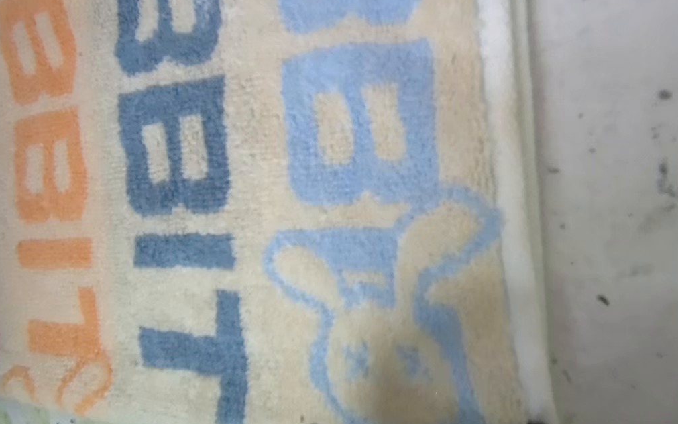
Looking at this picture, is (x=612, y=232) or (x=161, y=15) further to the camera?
(x=161, y=15)

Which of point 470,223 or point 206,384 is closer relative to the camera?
point 470,223

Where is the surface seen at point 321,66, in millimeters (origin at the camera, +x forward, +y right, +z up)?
(108, -3, 32)

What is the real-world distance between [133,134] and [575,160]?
0.124 meters

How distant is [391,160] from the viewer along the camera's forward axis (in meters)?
0.101

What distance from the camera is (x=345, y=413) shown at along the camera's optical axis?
0.117m

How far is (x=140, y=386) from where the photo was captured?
0.159m

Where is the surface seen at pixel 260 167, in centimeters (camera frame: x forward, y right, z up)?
(12.1, -1.9, 1.1)

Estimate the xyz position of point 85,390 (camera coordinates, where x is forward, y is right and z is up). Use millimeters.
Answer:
(176, -84, -57)

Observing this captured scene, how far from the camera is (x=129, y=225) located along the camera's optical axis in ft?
0.496

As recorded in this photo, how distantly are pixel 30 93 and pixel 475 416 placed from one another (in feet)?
0.566

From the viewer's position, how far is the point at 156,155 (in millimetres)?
142

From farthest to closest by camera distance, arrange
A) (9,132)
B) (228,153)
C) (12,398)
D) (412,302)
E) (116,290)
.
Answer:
(12,398) > (9,132) > (116,290) > (228,153) > (412,302)

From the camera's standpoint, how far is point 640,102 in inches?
3.06

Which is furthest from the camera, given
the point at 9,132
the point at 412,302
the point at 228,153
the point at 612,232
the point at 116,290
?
the point at 9,132

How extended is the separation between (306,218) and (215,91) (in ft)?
0.136

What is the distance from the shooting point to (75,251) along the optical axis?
0.551ft

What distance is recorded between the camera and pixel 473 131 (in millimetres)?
91

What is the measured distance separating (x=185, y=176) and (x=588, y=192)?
0.347 feet

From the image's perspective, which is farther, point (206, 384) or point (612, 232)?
point (206, 384)

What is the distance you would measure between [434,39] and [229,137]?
6.0 centimetres

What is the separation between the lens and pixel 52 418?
7.68 inches

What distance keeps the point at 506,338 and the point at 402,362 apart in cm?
2.6
